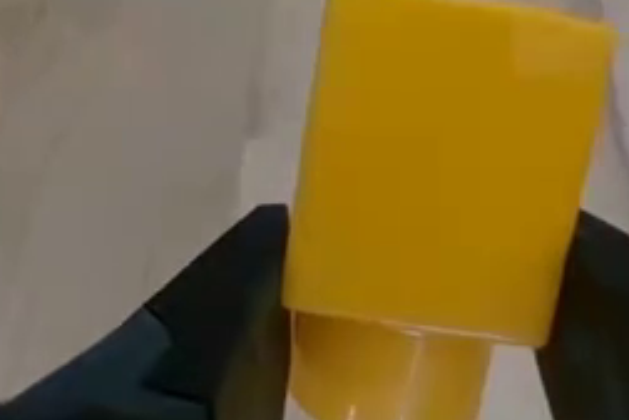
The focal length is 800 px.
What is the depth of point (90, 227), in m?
0.282
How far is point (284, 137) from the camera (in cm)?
29.9
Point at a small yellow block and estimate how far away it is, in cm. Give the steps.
Location: (461, 80)
Endpoints: (304, 141), (584, 185)
Size in pixels = √((584 − 304)² + (185 − 141)²) = 283 px
Physical size ≈ 3.1 cm
Depth = focal length × physical size ÷ size in pixels = 800 × 3.1 ÷ 283 = 8.8 cm
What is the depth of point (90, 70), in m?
0.322
